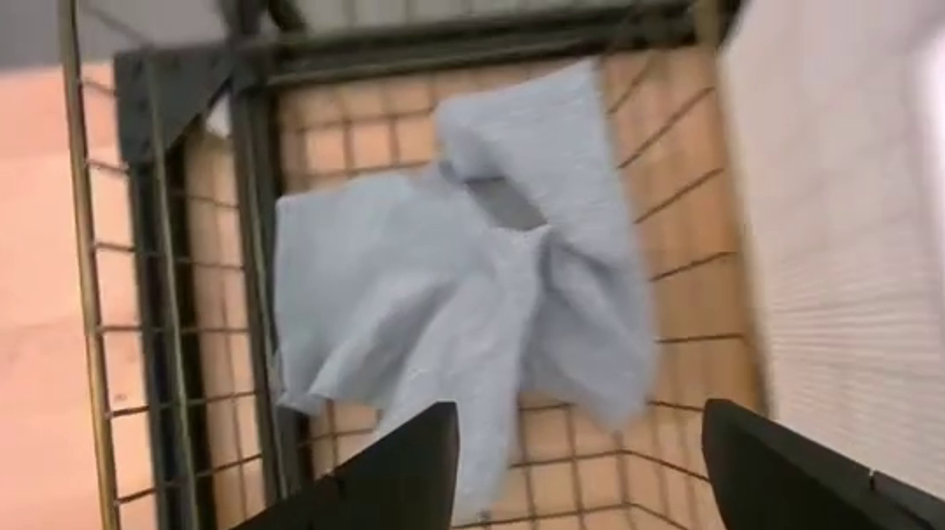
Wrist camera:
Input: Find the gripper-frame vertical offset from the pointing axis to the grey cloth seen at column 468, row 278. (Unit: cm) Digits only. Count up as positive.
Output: -2.3
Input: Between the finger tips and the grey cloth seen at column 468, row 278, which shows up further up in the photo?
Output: the grey cloth seen at column 468, row 278
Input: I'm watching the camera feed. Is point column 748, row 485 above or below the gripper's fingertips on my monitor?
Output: below
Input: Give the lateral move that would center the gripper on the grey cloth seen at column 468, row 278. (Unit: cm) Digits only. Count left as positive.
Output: +3.9
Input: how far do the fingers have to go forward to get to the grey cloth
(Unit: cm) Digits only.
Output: 18.0
